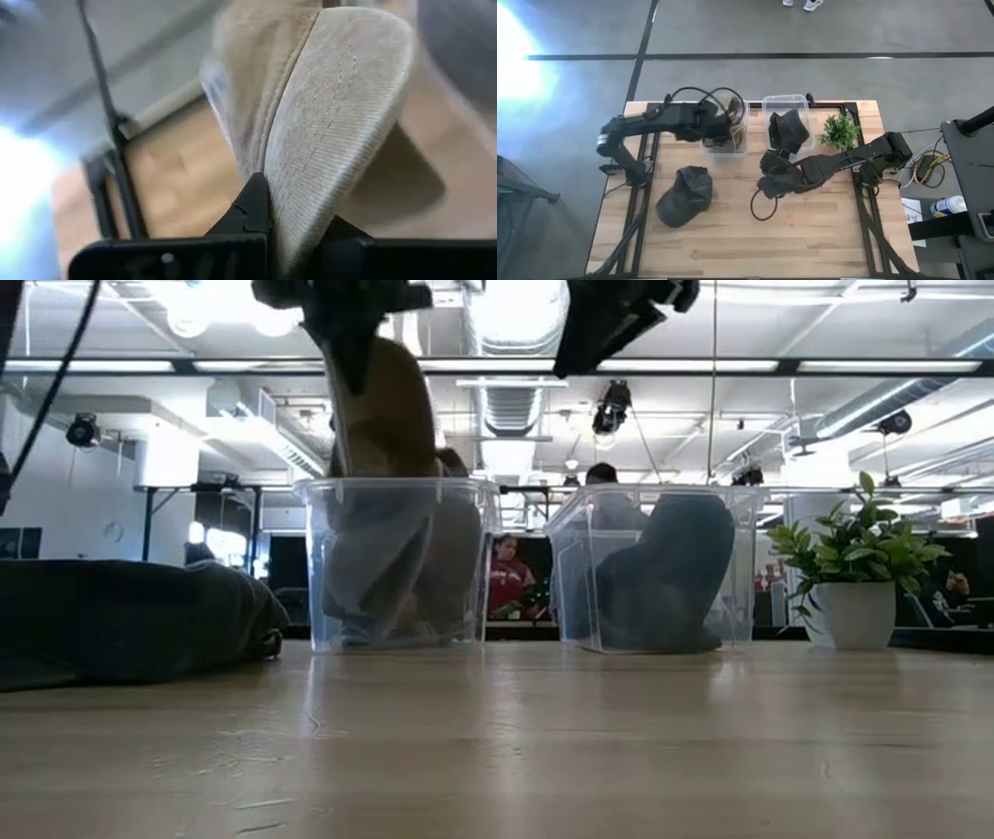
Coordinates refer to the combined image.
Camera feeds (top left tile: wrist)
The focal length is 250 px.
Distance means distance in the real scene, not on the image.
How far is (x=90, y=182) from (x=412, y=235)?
0.530m

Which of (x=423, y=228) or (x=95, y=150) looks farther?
(x=95, y=150)

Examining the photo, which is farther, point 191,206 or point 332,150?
point 191,206

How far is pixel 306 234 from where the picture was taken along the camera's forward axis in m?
0.063

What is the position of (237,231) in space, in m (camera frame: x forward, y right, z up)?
(0.062, -0.003, -0.022)

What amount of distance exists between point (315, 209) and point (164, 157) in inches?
16.44

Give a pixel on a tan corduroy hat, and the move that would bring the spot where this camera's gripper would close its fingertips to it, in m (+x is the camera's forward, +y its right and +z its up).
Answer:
(326, 117), offset (-0.022, 0.016, 0.028)

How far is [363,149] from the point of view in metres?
0.069

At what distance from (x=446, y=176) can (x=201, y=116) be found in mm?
381

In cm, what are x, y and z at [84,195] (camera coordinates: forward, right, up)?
(46.3, -31.0, -9.9)

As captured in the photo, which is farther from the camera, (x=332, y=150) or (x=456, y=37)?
(x=456, y=37)

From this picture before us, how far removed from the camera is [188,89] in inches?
18.73

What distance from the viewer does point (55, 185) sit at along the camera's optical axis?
49.1 cm

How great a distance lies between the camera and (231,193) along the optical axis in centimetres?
40.0

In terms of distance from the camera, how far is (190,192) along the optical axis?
16.52 inches

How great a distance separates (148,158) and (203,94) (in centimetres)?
15.4

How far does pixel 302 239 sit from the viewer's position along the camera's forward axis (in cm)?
6.4

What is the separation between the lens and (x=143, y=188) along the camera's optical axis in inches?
17.48
